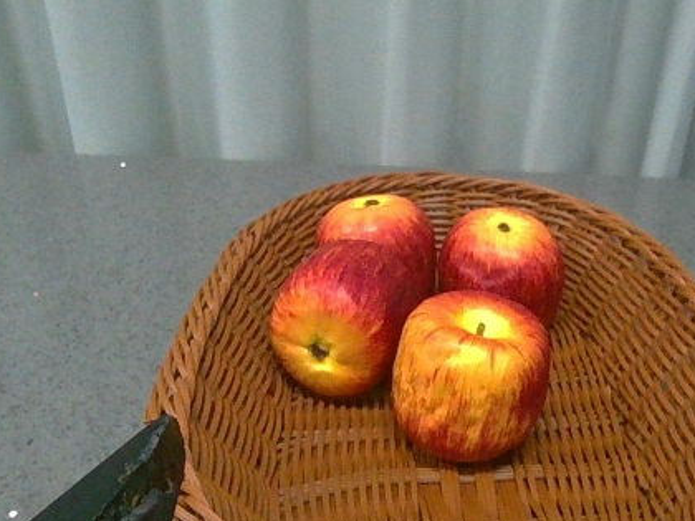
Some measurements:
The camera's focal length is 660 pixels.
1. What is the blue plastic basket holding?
The basket is brown and woven rather than blue plastic, and it holds red and yellow apples.
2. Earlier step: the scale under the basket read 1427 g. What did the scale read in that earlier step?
The scale read 1427 g.
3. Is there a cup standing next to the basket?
No, there isn't.
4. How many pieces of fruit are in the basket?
Four.
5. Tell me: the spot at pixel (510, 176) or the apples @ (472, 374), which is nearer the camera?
the apples @ (472, 374)
